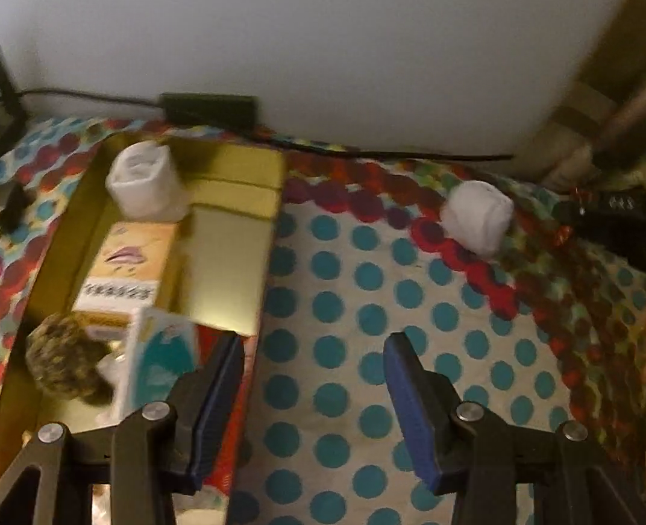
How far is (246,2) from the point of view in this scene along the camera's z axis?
0.232 m

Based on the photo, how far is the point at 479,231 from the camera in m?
0.278

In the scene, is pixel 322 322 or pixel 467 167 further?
pixel 467 167

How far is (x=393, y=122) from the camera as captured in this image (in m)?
0.327

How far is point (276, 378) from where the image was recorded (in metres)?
0.238

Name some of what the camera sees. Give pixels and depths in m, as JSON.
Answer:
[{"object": "dotted cloth", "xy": [349, 307], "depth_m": 0.268}]

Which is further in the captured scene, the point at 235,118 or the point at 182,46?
the point at 235,118

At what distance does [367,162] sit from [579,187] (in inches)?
9.59

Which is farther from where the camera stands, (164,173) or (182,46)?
(182,46)

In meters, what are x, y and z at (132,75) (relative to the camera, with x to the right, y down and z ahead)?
(-0.185, -0.179, 0.289)

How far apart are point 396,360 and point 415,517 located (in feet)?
0.598

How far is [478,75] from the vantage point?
10.65 inches

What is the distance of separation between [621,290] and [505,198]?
204 millimetres

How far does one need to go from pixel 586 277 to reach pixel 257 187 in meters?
0.335

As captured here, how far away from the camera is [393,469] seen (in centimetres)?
21.9

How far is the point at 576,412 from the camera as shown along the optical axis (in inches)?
9.65

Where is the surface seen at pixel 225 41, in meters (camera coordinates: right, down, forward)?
(-0.082, -0.186, 0.264)

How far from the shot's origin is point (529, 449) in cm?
6.7
